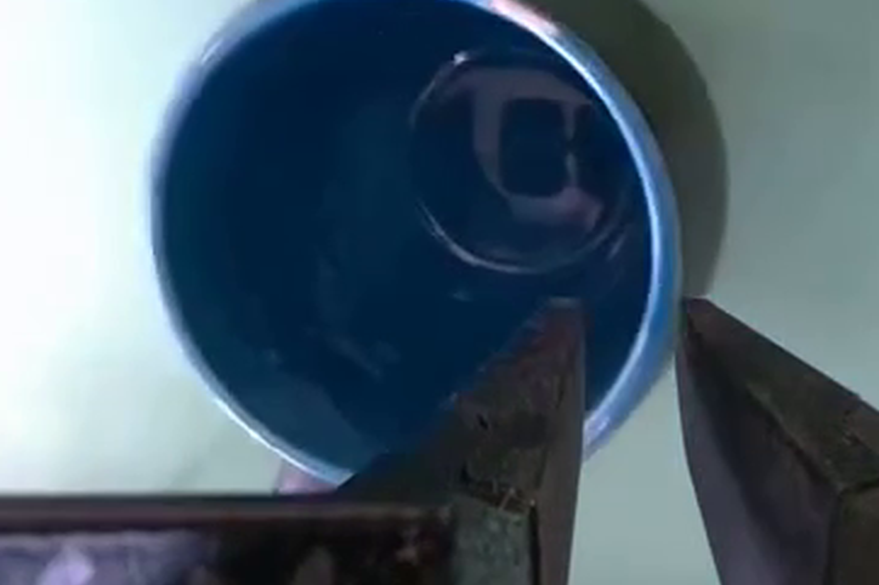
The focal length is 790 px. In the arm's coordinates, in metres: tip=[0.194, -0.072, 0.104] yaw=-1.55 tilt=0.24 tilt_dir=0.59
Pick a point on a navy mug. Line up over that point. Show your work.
Navy mug: pixel (484, 161)
Where the gripper would land: (648, 204)
Offset right in the picture ≈ -0.043 m
Offset up in the picture ≈ 0.013 m
Picture right, in the arm's axes = (cos(yaw), sin(yaw)) = (cos(-1.55), sin(-1.55)) = (0.021, -1.000)
Picture up, in the arm's axes = (-sin(yaw), cos(yaw)) = (1.000, 0.021)
Move = offset right × picture right + offset up × picture up = -0.043 × (0.021, -1.000) + 0.013 × (1.000, 0.021) = (0.012, 0.043) m
Target = tip + move = (0.194, -0.072) + (0.012, 0.043) = (0.206, -0.029) m
Distance to move = √(0.012² + 0.043²) = 0.045 m
Lined up before moving (within 0.02 m)? 0.045 ≥ 0.02, so no
